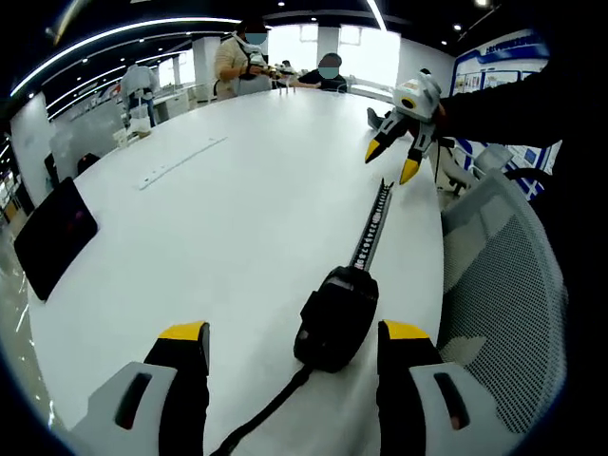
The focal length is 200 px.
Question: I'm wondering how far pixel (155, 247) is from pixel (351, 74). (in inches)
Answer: Approximately 196.4 inches.

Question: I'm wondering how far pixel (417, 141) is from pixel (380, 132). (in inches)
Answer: Approximately 3.0 inches.

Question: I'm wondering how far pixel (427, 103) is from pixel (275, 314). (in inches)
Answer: Approximately 15.0 inches.

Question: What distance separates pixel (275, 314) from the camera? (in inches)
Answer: Approximately 7.8 inches.

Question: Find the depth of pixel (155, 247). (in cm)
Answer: Approximately 24.2 centimeters.

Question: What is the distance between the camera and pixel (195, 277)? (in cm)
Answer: Approximately 21.8 centimeters.

